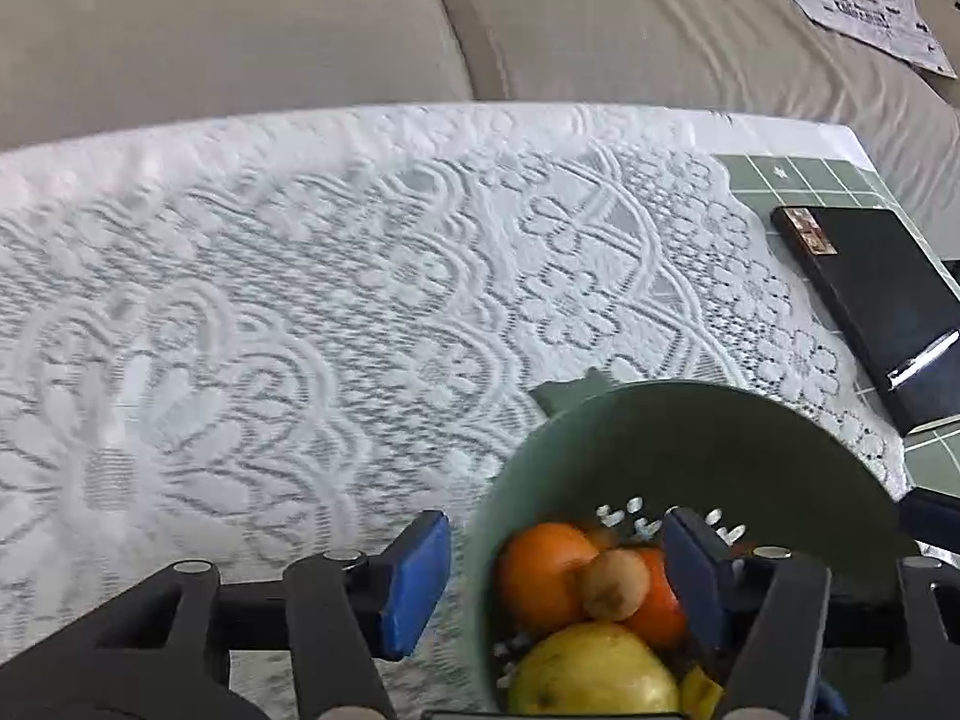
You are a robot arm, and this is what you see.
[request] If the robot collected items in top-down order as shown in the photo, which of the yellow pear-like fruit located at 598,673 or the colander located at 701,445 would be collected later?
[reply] The yellow pear-like fruit
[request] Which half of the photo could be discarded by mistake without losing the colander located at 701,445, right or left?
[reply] Left
